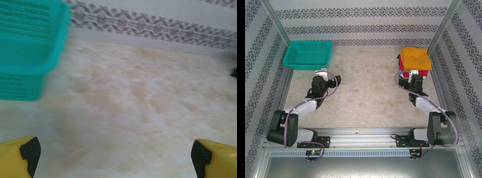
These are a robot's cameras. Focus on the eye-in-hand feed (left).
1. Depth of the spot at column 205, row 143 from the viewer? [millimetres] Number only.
84
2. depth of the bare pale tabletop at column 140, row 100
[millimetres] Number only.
345
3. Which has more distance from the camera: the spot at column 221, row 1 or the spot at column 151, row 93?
spot at column 221, row 1
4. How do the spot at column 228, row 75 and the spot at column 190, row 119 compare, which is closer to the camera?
spot at column 190, row 119
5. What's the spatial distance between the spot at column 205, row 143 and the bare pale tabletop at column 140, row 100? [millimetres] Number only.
261
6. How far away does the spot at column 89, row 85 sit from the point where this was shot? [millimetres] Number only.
337
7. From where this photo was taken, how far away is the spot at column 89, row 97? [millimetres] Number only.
315
